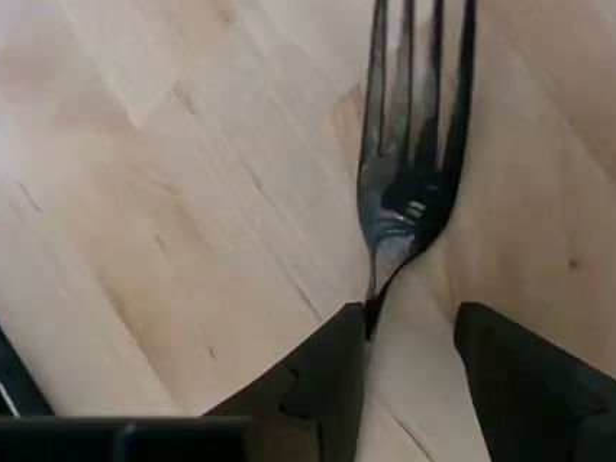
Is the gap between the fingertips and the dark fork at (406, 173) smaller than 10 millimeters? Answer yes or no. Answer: No.
